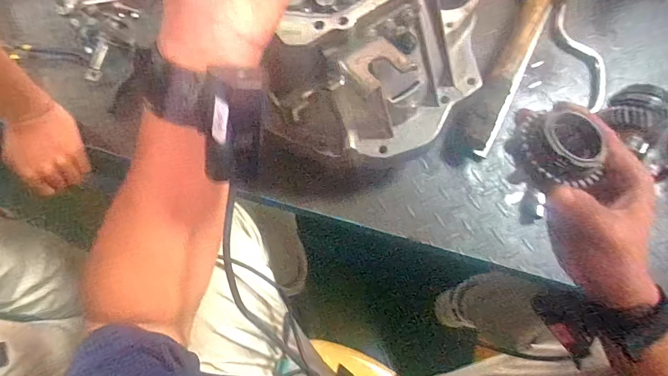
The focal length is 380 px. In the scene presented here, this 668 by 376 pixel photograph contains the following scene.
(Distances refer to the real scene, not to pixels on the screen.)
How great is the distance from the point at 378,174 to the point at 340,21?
23.0 centimetres

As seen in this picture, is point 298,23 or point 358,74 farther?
point 298,23

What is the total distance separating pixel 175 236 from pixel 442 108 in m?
0.330

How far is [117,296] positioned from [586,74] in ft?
2.063

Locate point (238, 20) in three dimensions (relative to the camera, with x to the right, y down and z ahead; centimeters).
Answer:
(-5.6, -9.8, 22.2)

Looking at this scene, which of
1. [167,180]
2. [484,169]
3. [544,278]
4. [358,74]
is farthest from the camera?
[484,169]

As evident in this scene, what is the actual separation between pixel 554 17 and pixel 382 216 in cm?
39.6

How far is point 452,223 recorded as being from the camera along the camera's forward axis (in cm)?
50.1

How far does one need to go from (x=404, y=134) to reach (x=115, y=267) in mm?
321

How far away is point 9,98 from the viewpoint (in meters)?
0.459

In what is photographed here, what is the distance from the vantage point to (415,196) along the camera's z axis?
50.7cm

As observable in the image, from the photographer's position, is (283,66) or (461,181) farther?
(461,181)

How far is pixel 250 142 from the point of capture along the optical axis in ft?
1.550

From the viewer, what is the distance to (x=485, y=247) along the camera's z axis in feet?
1.593

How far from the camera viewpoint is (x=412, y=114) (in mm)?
444

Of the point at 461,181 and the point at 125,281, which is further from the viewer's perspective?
the point at 461,181

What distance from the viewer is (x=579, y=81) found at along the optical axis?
0.549m

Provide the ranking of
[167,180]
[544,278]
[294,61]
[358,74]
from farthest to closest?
[544,278] > [294,61] > [358,74] > [167,180]

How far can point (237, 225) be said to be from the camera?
20.03 inches

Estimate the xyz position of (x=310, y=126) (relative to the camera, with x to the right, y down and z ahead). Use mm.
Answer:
(-27, -73, 446)

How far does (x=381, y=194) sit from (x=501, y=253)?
16.9 cm

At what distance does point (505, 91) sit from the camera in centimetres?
52.5

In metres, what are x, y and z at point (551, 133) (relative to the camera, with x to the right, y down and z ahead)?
(0.154, -0.039, 0.268)
